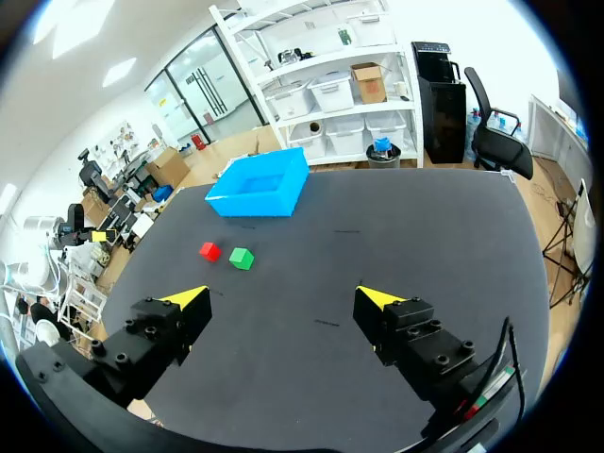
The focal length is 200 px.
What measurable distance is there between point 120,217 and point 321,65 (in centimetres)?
300.4

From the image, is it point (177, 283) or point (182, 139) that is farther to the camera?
point (182, 139)

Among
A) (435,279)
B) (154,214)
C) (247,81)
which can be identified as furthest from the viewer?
(247,81)

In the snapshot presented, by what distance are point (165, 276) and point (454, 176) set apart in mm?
731

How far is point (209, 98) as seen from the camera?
316.7 centimetres

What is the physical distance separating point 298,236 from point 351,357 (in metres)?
0.233

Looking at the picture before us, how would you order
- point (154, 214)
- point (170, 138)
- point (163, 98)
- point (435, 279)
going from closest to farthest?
1. point (435, 279)
2. point (154, 214)
3. point (163, 98)
4. point (170, 138)

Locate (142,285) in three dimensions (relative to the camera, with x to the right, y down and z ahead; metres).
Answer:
(-0.450, 0.196, 0.457)

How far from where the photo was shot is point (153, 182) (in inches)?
124.49

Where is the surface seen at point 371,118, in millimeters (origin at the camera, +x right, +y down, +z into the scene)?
(639, -814, 1348)

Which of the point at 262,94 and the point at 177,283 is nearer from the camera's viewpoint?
the point at 177,283

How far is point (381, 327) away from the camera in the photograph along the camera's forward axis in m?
0.073

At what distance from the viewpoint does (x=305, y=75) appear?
4.761ft

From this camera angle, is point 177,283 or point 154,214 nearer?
point 177,283

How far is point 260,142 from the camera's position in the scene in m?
2.698

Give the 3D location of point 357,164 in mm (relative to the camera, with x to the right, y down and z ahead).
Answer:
(553, -468, 1562)

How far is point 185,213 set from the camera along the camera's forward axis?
624 millimetres

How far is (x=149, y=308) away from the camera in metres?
0.063

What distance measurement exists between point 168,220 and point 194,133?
410.5 centimetres

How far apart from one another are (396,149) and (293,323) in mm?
1346

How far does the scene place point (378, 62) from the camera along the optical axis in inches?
45.09

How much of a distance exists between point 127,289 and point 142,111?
15.698 ft

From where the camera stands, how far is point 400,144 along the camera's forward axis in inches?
49.11
